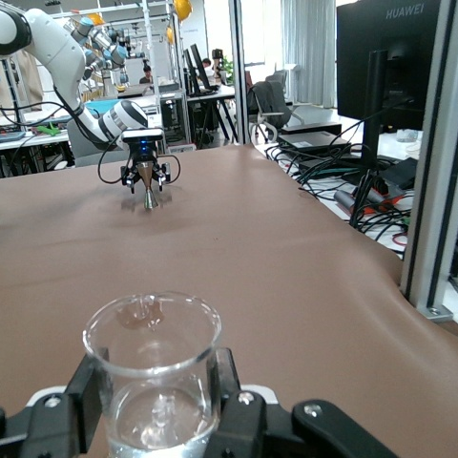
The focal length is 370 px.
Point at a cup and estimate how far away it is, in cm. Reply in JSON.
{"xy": [149, 343], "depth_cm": 16.1}
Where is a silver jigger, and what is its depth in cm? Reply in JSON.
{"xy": [145, 167], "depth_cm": 96.6}
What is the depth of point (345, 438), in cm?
9.4
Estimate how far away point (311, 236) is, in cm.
74.2
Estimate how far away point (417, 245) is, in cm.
47.4
